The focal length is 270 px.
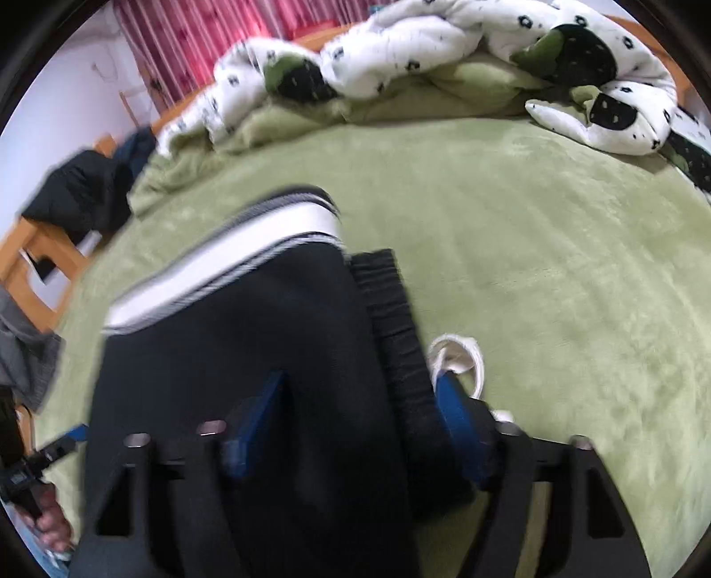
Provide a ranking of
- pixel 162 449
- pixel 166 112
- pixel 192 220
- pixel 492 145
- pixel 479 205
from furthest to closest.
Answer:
1. pixel 166 112
2. pixel 192 220
3. pixel 492 145
4. pixel 479 205
5. pixel 162 449

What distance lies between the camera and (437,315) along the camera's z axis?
0.180 m

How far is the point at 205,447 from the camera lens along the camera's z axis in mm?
69

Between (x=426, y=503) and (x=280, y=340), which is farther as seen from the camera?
(x=280, y=340)

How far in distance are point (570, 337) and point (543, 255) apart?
0.074 m

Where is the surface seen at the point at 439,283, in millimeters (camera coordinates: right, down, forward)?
(57, -14, 195)

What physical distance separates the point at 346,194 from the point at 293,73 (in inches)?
15.28

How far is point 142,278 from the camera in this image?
0.367 meters

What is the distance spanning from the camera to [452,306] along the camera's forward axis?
180 mm

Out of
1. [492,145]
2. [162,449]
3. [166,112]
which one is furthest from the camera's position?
[166,112]

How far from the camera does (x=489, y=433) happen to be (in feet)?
0.241

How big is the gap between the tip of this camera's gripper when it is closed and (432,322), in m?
0.071

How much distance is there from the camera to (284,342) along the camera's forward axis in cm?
15.5

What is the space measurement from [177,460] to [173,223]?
0.566 metres

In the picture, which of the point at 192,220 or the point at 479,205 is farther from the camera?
the point at 192,220

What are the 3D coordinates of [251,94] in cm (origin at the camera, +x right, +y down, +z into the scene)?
(-25.5, -48.7, 46.4)

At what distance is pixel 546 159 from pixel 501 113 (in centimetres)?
20.1

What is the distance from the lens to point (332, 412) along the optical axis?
0.407 feet

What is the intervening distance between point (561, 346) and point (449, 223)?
14.4cm

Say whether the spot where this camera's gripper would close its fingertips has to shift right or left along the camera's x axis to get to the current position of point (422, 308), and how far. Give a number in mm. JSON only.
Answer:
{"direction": "right", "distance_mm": 42}

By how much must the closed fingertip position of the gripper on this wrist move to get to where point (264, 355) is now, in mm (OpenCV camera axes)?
(-59, -5, 27)

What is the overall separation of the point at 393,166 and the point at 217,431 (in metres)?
0.343

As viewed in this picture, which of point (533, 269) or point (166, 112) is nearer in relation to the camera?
point (533, 269)

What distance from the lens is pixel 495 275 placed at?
18.4cm

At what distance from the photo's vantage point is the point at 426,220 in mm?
242

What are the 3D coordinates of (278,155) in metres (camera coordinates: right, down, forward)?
(-0.167, -0.300, 0.482)

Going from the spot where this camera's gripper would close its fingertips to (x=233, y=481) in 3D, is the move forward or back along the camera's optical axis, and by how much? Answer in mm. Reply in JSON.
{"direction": "back", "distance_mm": 68}
